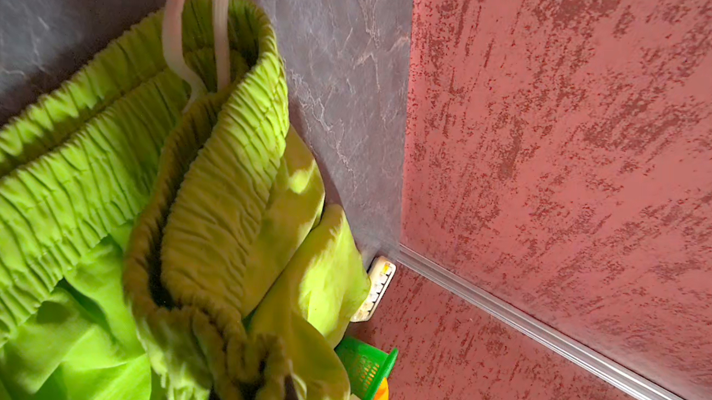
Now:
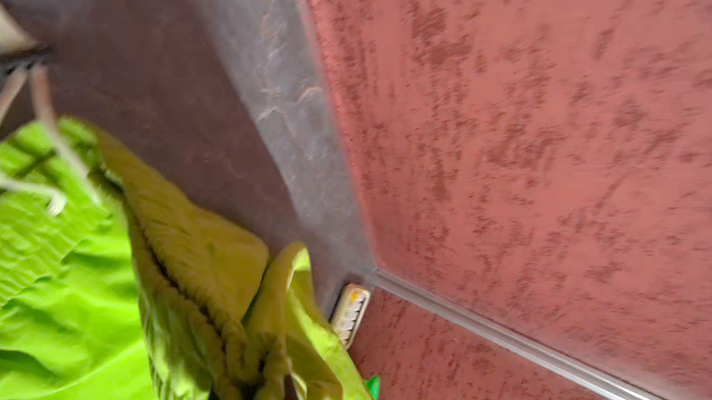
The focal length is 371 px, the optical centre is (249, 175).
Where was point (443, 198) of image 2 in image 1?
[508, 176]
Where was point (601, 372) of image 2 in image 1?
[618, 365]
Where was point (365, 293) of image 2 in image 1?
[392, 266]
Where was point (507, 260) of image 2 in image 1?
[559, 247]
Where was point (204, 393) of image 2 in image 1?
on the gripper
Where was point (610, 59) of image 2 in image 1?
out of view
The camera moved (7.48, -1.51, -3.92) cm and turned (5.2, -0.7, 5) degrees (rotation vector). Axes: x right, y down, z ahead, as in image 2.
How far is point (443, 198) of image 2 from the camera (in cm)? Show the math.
Same point in image 1: (508, 176)
Lens distortion: small
Corrected for the turn = (508, 176) rotated by (-5.2, 0.7, -5) degrees = (516, 187)
Shift in x = 516 - 443 = 73 px
Pixels from centre = 516 - 249 = 267 px
Depth = (focal length * move right - pixels from centre * move ahead) / shift = (371 * 7.48 - 267 * (-3.92)) / 73 = (2775.08 - (-1046.64)) / 73 = 3821.72 / 73 = 52.4 cm
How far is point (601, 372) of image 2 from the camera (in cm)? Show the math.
Same point in image 1: (618, 365)
Lens distortion: small, but non-square pixels can throw off triangulation
Depth by eye ~ 73.3 cm
